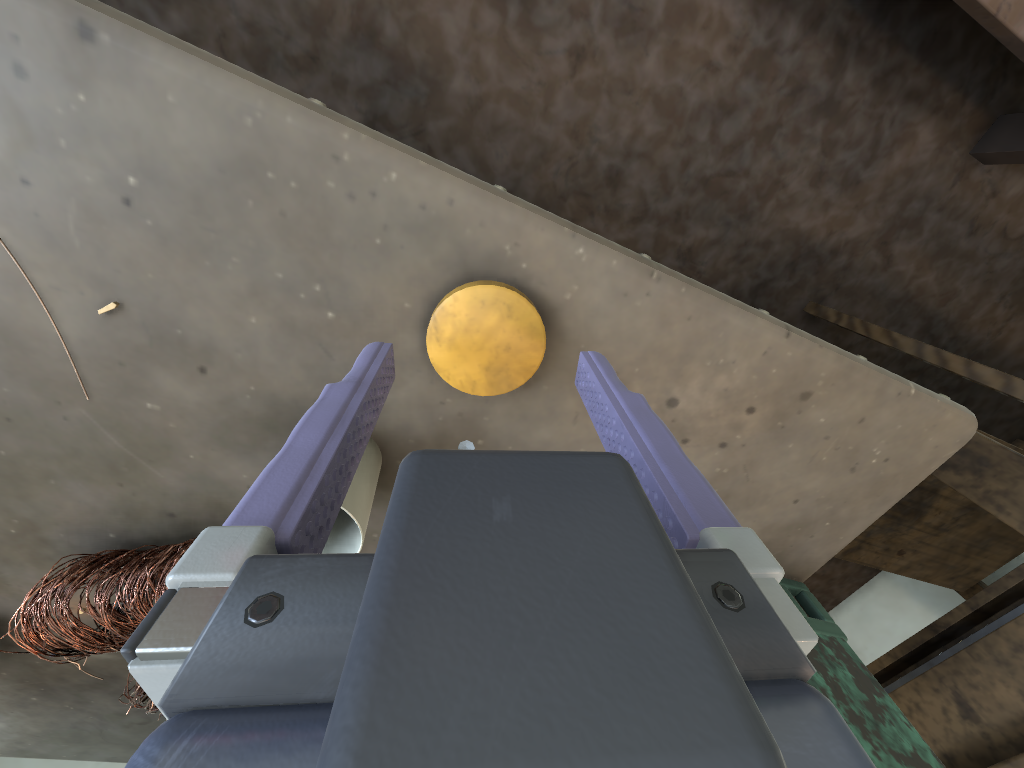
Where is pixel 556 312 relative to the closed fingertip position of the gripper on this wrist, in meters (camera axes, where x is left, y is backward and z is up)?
(-0.034, -0.028, 0.028)

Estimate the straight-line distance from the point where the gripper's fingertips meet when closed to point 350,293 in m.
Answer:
0.08

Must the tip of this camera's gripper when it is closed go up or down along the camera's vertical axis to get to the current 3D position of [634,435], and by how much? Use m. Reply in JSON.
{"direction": "down", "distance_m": 0.024}

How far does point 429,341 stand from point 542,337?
0.186ft

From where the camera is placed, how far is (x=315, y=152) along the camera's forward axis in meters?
0.15

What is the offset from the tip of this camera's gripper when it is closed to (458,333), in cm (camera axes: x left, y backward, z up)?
(1.6, -1.9, 1.6)

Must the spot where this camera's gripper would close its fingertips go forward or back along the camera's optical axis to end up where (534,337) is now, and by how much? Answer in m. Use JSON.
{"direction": "forward", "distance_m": 0.023}

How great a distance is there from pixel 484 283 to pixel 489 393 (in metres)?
0.06

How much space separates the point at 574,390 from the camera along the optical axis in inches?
8.65

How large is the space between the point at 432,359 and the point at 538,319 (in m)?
0.06

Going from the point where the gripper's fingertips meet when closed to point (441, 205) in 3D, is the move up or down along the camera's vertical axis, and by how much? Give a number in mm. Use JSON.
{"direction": "up", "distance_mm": 71}

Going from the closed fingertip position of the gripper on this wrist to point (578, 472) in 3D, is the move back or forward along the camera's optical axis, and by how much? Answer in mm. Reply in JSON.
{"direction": "back", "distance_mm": 120}

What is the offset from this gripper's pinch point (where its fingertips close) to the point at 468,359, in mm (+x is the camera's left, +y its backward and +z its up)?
(12, -26, 4)

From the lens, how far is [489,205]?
170 millimetres

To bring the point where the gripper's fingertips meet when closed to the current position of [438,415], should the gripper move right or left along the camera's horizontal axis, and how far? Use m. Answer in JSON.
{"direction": "left", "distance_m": 0.032}

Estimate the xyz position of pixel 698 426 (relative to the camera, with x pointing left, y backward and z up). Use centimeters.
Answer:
(-11.9, -24.0, -2.7)

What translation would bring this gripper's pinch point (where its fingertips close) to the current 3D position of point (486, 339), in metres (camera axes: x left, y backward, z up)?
(0.002, -0.021, 0.013)

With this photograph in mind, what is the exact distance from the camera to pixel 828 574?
5.409 feet

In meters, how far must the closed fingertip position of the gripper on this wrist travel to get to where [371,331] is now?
0.07

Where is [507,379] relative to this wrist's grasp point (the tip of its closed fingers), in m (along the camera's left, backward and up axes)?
(-0.008, -0.033, -0.007)
